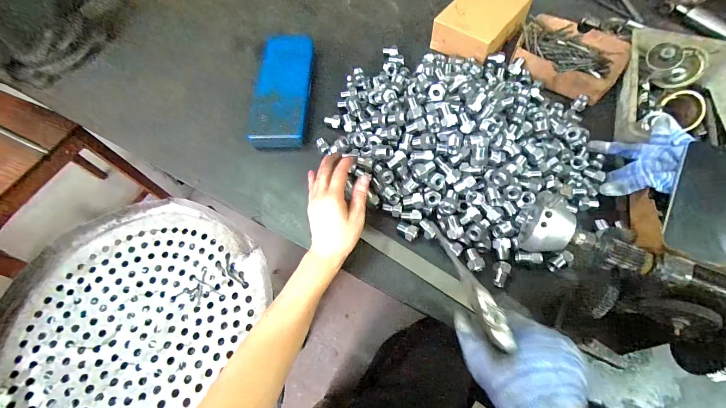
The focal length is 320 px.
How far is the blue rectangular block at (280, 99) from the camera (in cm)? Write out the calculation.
Edge pixels: (288, 35), (273, 149)
Actual size ~ 20.3 cm
Size in the image = sqrt((288 - 273)**2 + (149 - 35)**2) = 115 px
Distance from the camera = focal length * actual size / size in the image = 320 * 20.3 / 115 = 56.5 cm
